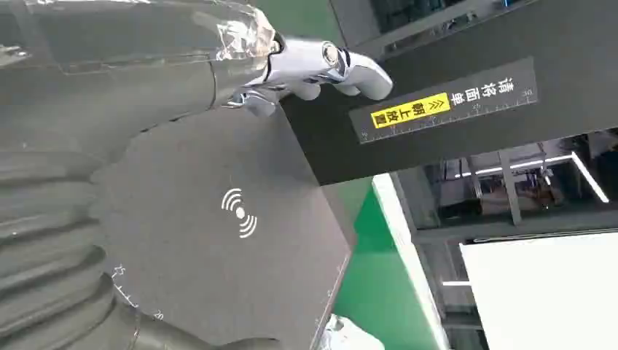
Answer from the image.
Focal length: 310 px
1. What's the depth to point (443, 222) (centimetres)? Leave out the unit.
278.3
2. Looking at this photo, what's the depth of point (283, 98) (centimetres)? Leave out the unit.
44.0
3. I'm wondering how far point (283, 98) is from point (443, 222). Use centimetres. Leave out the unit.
268.3
